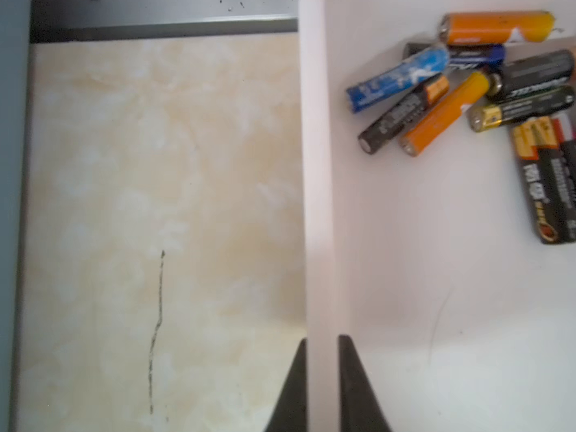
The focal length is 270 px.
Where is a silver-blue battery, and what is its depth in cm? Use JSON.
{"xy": [430, 61], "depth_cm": 11.5}
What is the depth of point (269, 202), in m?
0.12
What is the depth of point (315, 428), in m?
0.06
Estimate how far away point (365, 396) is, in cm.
6.4
